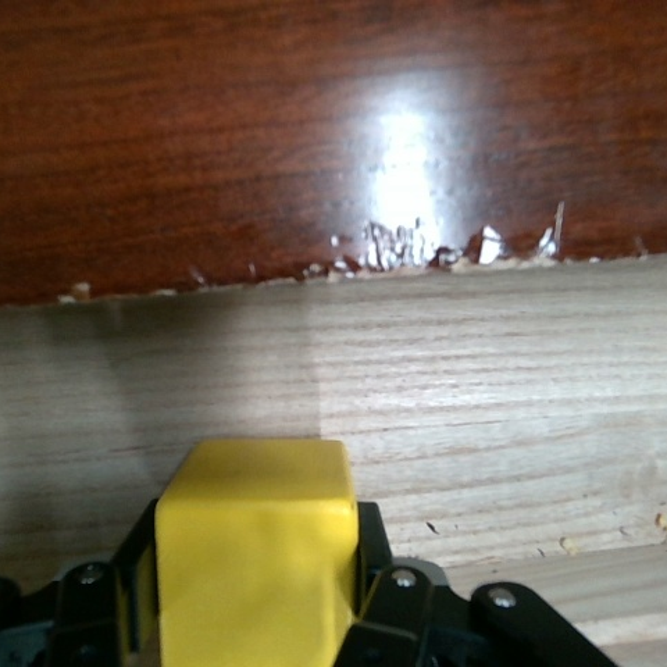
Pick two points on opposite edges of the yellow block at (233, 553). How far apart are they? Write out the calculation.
Real size ≈ 4.8 cm
Edge pixels: (157, 553), (355, 553)
Apparent size = 355 - 157 = 198 px
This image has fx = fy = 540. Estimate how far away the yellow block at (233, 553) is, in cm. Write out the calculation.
Distance = focal length · real size / apparent size = 540 · 4.8 / 198 = 13.1 cm
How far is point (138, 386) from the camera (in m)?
0.182
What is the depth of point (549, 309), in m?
0.194
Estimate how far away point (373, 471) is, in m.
0.193
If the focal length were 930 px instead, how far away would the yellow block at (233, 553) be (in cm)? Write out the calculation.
Distance = focal length · real size / apparent size = 930 · 4.8 / 198 = 22.5 cm
